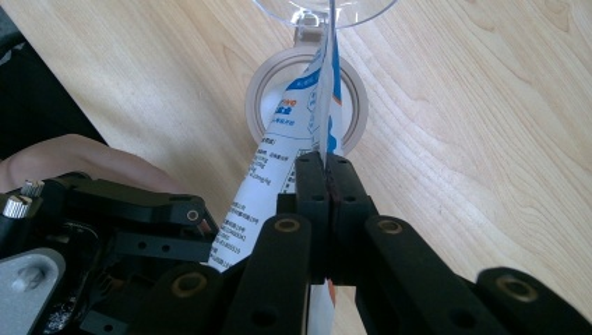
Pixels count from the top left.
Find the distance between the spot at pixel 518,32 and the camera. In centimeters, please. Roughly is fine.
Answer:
Approximately 30cm.
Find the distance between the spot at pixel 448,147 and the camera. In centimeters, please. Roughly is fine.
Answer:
Approximately 29cm.
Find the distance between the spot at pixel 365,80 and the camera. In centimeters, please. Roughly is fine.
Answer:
Approximately 29cm.
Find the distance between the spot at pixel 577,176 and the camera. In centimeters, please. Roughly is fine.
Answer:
Approximately 30cm.
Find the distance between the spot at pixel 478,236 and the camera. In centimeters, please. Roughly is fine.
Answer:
Approximately 30cm.
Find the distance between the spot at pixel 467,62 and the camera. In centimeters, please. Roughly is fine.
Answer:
Approximately 29cm.
